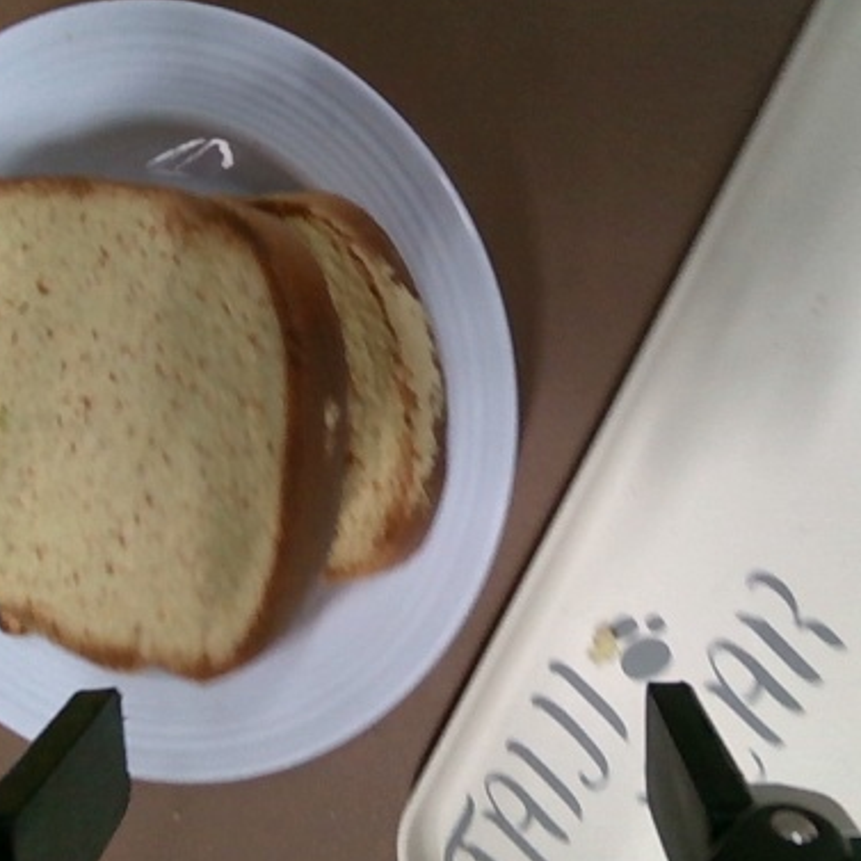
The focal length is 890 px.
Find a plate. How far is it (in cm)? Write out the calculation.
Location: (174, 92)
Opposite edges: (166, 1), (166, 779)
Size in pixels = 779 - 1 = 778 px
Physical size ~ 21.9 cm
Distance = focal length * physical size / size in pixels = 890 * 21.9 / 778 = 25.1 cm
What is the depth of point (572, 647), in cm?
25.2
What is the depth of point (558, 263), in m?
0.24
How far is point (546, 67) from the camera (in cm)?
23.9
